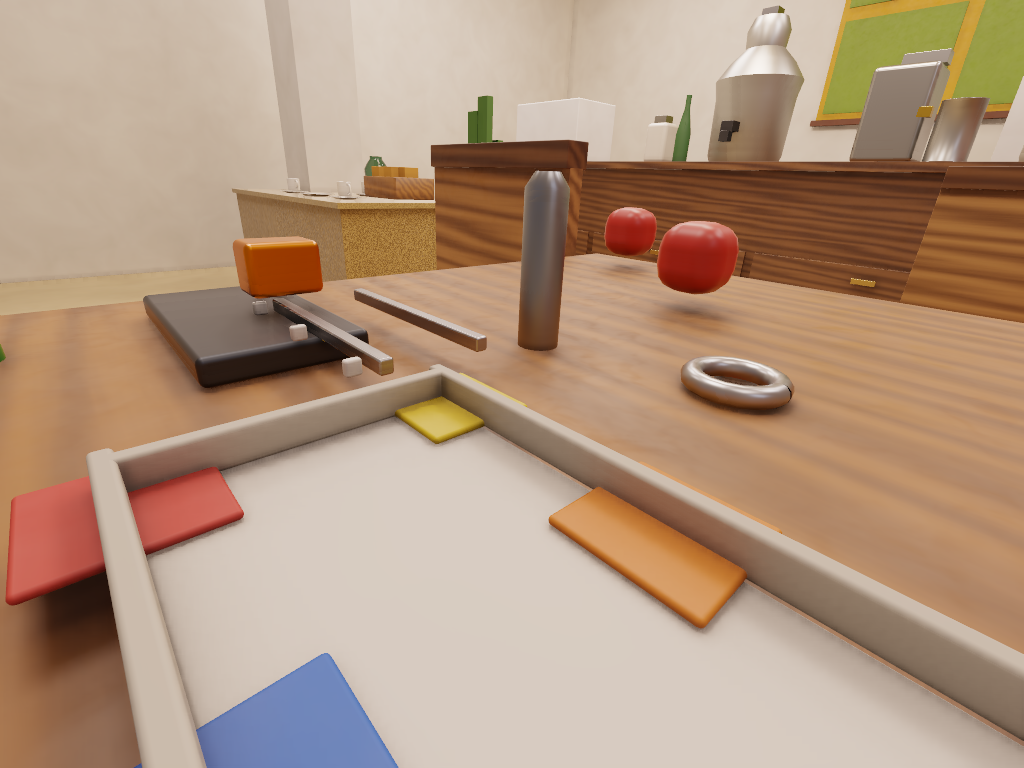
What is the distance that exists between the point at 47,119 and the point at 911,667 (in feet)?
17.541

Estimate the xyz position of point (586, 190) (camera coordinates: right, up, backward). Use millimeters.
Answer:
(633, 1645, -4038)

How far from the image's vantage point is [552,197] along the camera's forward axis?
0.362 metres

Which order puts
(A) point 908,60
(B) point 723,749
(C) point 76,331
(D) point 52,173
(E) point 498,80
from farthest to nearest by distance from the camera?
(E) point 498,80 → (D) point 52,173 → (A) point 908,60 → (C) point 76,331 → (B) point 723,749

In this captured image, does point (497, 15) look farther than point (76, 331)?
Yes

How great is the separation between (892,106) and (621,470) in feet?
11.483

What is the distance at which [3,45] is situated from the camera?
3297 mm

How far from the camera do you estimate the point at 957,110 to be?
231.0cm

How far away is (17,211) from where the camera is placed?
11.759 feet

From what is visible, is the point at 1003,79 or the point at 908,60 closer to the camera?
the point at 908,60

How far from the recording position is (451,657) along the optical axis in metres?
0.123

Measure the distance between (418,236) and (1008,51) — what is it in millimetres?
4856

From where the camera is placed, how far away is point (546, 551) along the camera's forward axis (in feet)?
0.523

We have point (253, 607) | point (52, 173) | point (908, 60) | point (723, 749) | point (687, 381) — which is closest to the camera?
point (723, 749)

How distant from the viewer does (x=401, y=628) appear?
0.130 m

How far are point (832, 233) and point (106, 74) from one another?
533.2cm

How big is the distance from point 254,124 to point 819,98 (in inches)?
215.08

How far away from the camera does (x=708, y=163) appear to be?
321.0cm

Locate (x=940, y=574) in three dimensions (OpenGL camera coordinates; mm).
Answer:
(166, -74, -184)

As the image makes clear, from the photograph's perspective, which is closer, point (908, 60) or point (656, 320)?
point (656, 320)

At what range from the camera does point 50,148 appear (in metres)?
3.597

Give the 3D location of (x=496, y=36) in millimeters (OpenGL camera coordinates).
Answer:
(-189, 4237, -5792)

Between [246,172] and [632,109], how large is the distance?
183.71 inches
